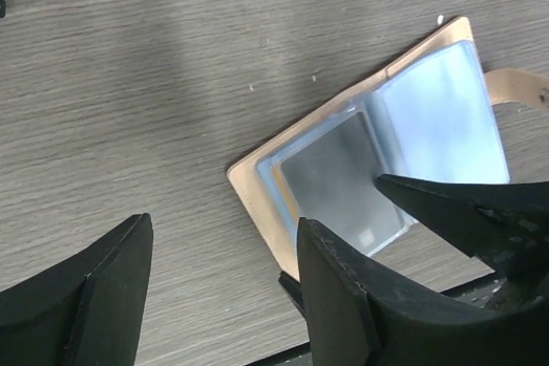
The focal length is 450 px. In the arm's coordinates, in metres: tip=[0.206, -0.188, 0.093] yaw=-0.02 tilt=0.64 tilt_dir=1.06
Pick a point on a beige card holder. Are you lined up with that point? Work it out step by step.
Beige card holder: at (516, 85)
Spot straight below the gripper: (168, 157)
Gap right in the picture ≈ 0.197 m
Gap up in the picture ≈ 0.030 m
Picture right, in the arm's axes = (cos(yaw), sin(yaw)) = (cos(-0.02), sin(-0.02)) = (1.000, -0.020)
Picture up, in the arm's axes = (-sin(yaw), cos(yaw)) = (0.020, 1.000)
Move = gap right × picture right + gap up × picture up = 0.197 × (1.000, -0.020) + 0.030 × (0.020, 1.000) = (0.198, 0.026) m
Target = tip + move = (0.206, -0.188) + (0.198, 0.026) = (0.404, -0.162) m
Distance to move = √(0.198² + 0.026²) = 0.200 m
Lined up (within 0.02 m)? 0.200 ≥ 0.02, so no
